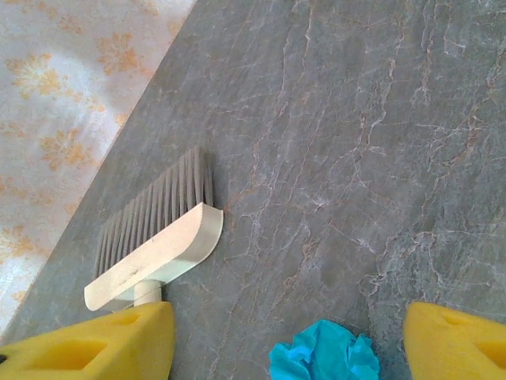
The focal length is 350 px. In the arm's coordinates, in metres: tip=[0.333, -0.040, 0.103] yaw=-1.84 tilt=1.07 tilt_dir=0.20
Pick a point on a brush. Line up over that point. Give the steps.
Brush: at (167, 230)
Spot straight below the gripper: (416, 332)
Gap right in the picture ≈ -0.173 m
Gap up in the picture ≈ 0.077 m
Picture right, in the arm's axes = (cos(yaw), sin(yaw)) = (cos(-1.84), sin(-1.84)) = (-0.266, -0.964)
Picture up, in the arm's axes = (-sin(yaw), cos(yaw)) = (0.964, -0.266)
Move = gap right × picture right + gap up × picture up = -0.173 × (-0.266, -0.964) + 0.077 × (0.964, -0.266) = (0.120, 0.146) m
Goal = tip + move = (0.333, -0.040) + (0.120, 0.146) = (0.453, 0.106) m
Distance to move = √(0.120² + 0.146²) = 0.189 m
Lined up before the move (within 0.02 m)? 0.189 ≥ 0.02, so no
